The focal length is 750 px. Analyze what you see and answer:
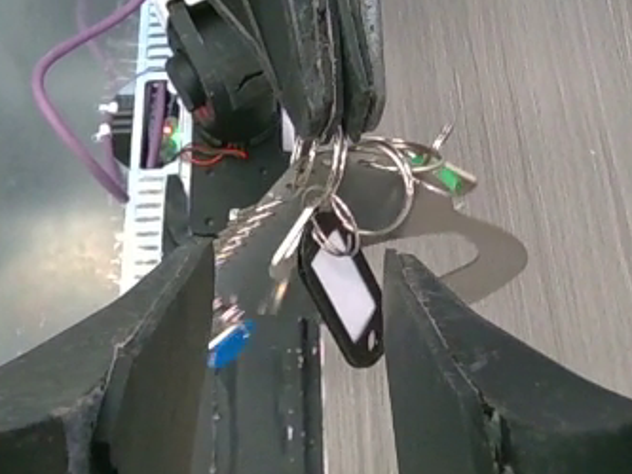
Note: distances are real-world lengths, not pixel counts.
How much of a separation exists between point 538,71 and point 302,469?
0.358 meters

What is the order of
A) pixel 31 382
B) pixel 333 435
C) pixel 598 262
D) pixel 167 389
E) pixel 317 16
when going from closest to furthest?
pixel 31 382
pixel 167 389
pixel 317 16
pixel 333 435
pixel 598 262

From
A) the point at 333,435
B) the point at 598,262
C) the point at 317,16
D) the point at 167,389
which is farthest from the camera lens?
the point at 598,262

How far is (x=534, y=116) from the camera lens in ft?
1.913

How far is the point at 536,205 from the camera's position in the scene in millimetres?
557

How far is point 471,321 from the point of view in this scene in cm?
10.5

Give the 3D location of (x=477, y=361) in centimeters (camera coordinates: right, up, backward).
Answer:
(1.9, -1.5, -9.0)

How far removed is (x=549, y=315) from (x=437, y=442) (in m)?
0.461

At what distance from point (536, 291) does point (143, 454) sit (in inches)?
18.76

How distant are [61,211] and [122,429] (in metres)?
0.501

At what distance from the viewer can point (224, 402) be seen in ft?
1.652

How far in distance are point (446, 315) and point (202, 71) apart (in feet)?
1.196

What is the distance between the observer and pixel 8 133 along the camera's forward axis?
0.574 metres

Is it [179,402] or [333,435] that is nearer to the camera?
[179,402]

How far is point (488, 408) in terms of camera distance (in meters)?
0.073

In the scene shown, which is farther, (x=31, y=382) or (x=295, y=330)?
(x=295, y=330)

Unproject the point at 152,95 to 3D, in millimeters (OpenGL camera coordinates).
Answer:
(-131, 114, -587)

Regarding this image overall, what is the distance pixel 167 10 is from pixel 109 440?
0.405m

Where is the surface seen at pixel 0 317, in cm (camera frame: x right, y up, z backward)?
(-22.1, -5.6, -52.2)

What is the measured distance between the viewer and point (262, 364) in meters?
0.513

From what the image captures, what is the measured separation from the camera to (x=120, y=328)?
9.9 cm

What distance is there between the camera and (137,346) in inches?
3.69
